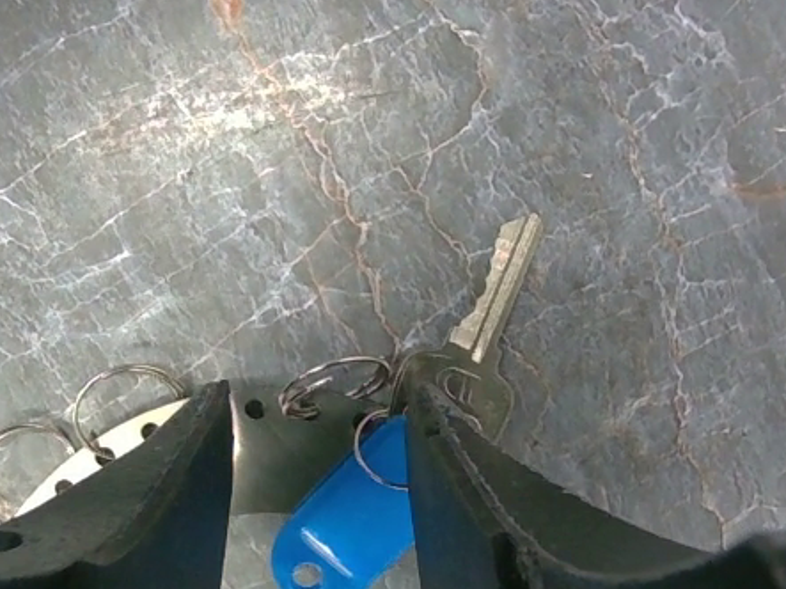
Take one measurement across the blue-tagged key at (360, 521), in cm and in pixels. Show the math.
Physical span ≈ 2.1 cm
Opposite edges: (321, 482), (396, 557)
Apparent span = sqrt((396 - 321)^2 + (557 - 482)^2) = 106 px
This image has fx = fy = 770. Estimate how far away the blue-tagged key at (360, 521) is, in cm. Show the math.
Distance from the camera = focal length * physical span / apparent span = 770 * 2.1 / 106 = 15.3 cm
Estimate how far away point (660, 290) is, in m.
0.158
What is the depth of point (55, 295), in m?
0.166
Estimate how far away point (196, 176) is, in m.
0.161
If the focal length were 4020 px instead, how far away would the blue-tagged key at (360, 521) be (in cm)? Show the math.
Distance from the camera = focal length * physical span / apparent span = 4020 * 2.1 / 106 = 79.6 cm
